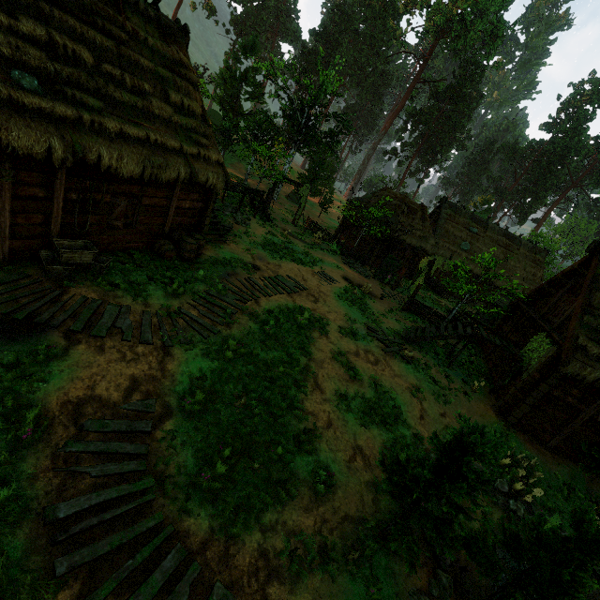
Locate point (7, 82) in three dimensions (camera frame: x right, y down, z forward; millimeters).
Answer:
(-6409, -4748, 6562)

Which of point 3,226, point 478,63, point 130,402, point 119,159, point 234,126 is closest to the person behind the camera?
point 130,402

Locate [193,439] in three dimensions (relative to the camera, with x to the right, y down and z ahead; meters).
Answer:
(-2.36, 3.08, 6.64)

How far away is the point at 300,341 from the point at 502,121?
92841 millimetres

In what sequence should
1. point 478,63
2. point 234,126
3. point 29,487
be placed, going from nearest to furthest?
point 29,487 < point 234,126 < point 478,63

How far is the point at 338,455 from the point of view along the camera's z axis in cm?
802

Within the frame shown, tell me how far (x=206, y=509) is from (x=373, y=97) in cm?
7367

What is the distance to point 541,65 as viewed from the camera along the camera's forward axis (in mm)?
73438

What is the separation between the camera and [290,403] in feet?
28.0

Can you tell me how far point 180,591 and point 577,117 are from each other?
78.7 m

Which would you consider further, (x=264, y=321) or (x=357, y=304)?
(x=357, y=304)

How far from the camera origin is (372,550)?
249 inches

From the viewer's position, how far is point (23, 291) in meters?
7.50

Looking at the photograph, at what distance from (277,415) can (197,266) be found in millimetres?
7322

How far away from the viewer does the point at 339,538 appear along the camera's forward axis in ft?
20.8

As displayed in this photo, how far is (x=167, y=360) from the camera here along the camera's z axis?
7652 millimetres

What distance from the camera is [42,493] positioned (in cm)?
479

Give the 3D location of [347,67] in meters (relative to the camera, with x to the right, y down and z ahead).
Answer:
(9.26, -45.57, 58.69)

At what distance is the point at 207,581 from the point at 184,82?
15.0 meters

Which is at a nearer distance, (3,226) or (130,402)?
(130,402)

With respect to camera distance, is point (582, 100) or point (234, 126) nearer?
point (234, 126)

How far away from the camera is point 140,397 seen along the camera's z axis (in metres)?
6.71

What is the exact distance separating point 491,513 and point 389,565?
5.14 m
